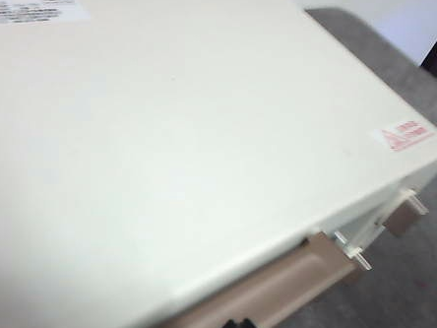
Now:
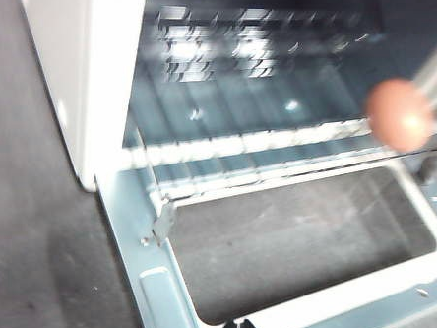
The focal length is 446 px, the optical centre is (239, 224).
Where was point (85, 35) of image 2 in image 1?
out of view
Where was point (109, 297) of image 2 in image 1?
out of view
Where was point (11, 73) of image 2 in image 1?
out of view
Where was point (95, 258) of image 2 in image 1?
out of view
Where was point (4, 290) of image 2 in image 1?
out of view
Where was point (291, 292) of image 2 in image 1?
out of view
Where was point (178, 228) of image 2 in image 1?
out of view
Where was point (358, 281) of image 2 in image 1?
out of view
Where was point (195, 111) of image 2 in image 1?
out of view
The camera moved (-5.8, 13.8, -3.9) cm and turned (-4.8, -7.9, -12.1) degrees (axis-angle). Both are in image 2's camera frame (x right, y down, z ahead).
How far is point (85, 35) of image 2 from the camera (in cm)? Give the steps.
Match in image 1: out of view, so can't triangulate
Depth by eye ~ 20.6 cm
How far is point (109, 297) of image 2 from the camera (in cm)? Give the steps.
Match in image 1: out of view, so can't triangulate
Depth by eye ~ 30.6 cm
